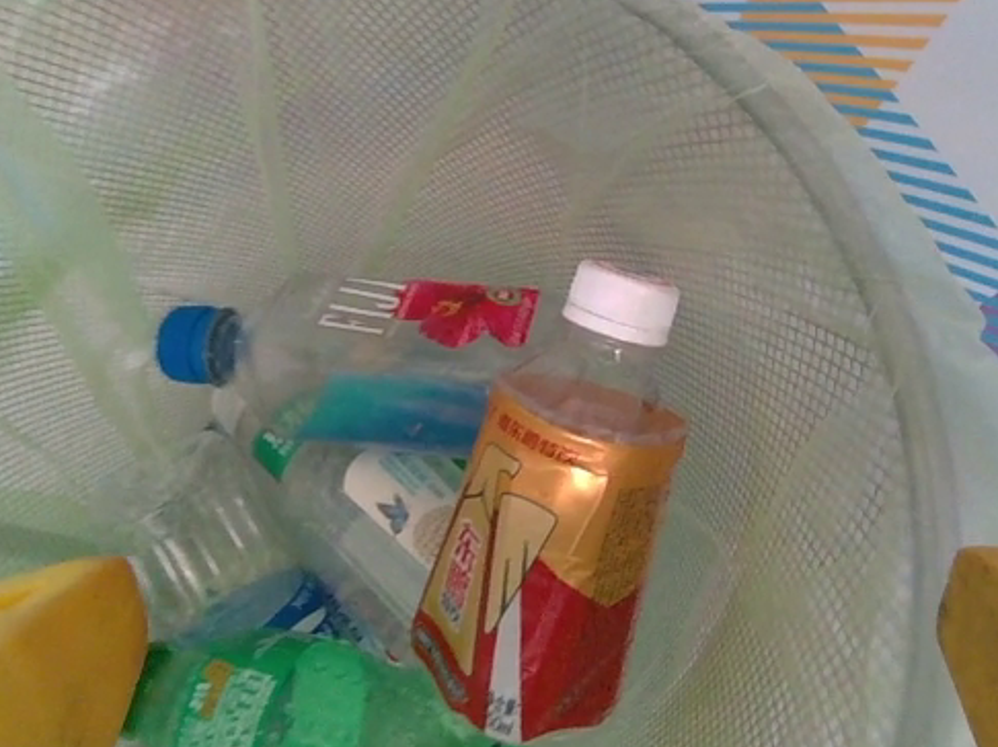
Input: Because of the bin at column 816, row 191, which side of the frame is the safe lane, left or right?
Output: Left.
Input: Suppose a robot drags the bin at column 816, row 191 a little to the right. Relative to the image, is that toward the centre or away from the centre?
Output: Away from the centre.
